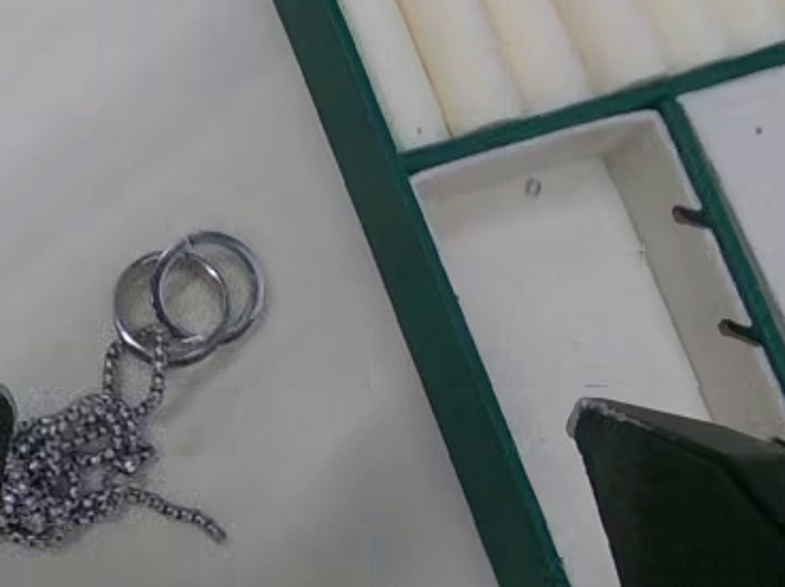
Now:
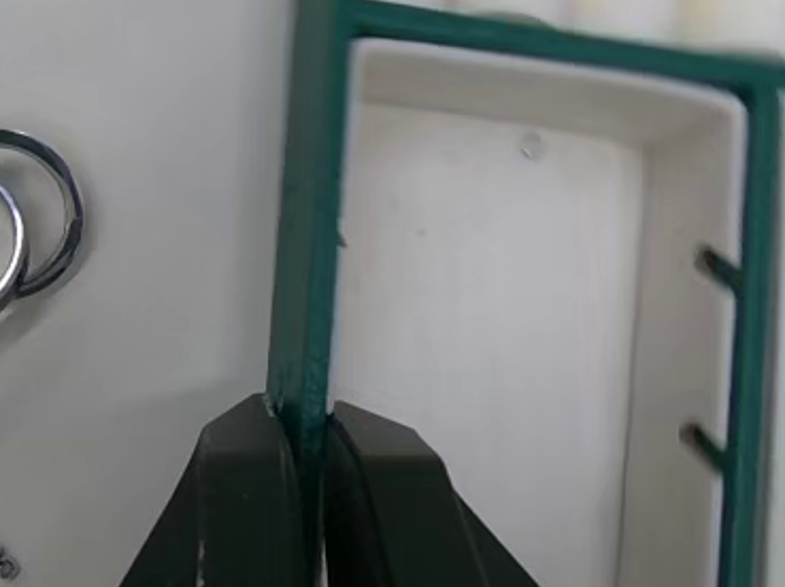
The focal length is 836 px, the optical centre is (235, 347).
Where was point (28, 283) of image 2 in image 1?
[230, 332]
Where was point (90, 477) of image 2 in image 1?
[277, 466]
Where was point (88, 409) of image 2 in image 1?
[274, 418]
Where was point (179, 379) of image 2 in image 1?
[336, 395]
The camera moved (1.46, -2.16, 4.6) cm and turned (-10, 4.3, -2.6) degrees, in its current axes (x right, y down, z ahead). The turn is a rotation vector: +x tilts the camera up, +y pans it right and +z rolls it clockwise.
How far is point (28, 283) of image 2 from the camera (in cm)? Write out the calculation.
Match in image 1: (230, 332)
Lens distortion: small
Without the rotation = (230, 332) rotated by (10, -4.3, 2.6) degrees = (170, 182)
Parallax in x = 170 − 28 = 142 px
Pixels from centre = 170 − 235 = -65 px
Depth = (focal length × move right − pixels from centre × move ahead) ÷ parallax = (836 × 1.46 − (-65) × 4.6) ÷ 142 = (1220.56 − (-299)) ÷ 142 = 1519.56 ÷ 142 = 10.7 cm
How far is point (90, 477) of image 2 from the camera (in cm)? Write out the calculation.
Match in image 1: (277, 466)
Lens distortion: small
Without the rotation = (277, 466) rotated by (10, -4.3, 2.6) degrees = (212, 320)
Parallax in y = 320 − 477 = -157 px
Pixels from centre = 320 − 347 = -27 px
Depth = (focal length × move down − pixels from centre × move ahead) ÷ parallax = (836 × (-2.16) − (-27) × 4.6) ÷ (-157) = (-1805.76 − (-124.2)) ÷ (-157) = -1681.56 ÷ (-157) = 10.7 cm
